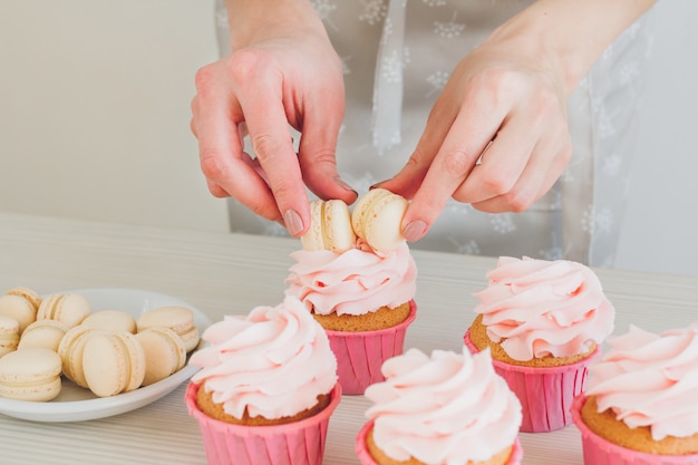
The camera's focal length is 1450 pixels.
Give me the depth of the cupcake at (357, 289). -> The distance between the lens and the cupcake at (357, 289) is 771 mm.
Which is more close to camera, pixel (178, 288) or the pink frosting swirl at (267, 361)? -> Depth-wise, of pixel (178, 288) and the pink frosting swirl at (267, 361), the nearer is the pink frosting swirl at (267, 361).
So how far away from us is the cream colored macaron at (379, 219) in this picture? -> Seen from the camera, the cream colored macaron at (379, 219) lies at a depth of 753 mm.
Say the depth of the pink paper cupcake liner at (543, 390). -> The distance between the camera and the pink paper cupcake liner at (543, 390) comes out to 735 mm.
Which would the camera see as farther away: pixel (272, 315) or pixel (354, 50)? -> Of pixel (272, 315) and pixel (354, 50), the one with the larger depth is pixel (354, 50).
Let me know the depth of pixel (325, 55). -> Pixel (325, 55) lies at roughly 819 mm from the camera.
